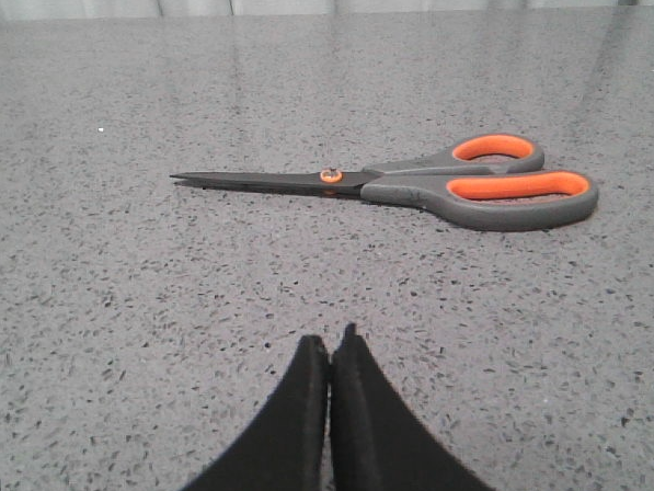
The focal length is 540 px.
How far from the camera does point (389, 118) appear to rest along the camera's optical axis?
0.330 metres

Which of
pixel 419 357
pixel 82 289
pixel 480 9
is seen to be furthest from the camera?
pixel 480 9

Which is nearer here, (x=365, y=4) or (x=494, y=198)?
(x=494, y=198)

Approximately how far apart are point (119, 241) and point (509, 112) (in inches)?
9.43

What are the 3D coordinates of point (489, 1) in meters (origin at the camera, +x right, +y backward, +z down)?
(0.164, -0.538, -0.246)

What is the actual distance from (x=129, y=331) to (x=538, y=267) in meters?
0.154

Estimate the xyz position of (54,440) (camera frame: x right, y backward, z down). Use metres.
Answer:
(-0.077, -0.157, 0.054)

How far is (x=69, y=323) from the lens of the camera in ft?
0.635

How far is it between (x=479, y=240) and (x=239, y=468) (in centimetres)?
17.8

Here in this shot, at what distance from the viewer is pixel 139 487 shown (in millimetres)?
145

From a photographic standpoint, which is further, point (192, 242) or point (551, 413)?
point (192, 242)

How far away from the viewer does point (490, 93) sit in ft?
1.175

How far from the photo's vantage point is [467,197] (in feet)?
0.793

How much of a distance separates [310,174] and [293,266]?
6.7cm

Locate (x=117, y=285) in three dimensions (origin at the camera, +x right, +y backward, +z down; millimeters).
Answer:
(-80, -210, 15)

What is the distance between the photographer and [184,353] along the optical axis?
18.1 cm

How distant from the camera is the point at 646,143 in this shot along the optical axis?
0.296m

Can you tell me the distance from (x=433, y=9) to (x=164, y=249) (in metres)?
0.431

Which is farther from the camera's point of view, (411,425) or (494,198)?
(494,198)

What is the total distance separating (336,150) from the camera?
29.7 cm

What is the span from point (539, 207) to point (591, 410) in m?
0.094

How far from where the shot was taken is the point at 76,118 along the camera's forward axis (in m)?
0.340

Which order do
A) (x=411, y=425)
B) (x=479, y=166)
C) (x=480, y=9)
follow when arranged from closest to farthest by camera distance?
1. (x=411, y=425)
2. (x=479, y=166)
3. (x=480, y=9)
